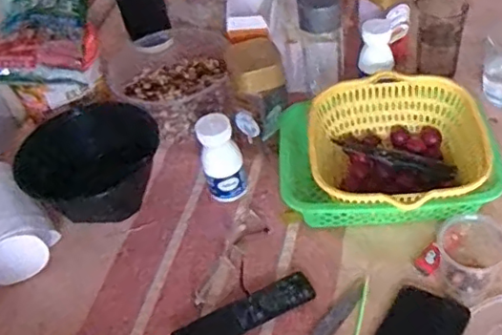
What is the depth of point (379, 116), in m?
0.668
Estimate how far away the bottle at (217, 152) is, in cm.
70.2
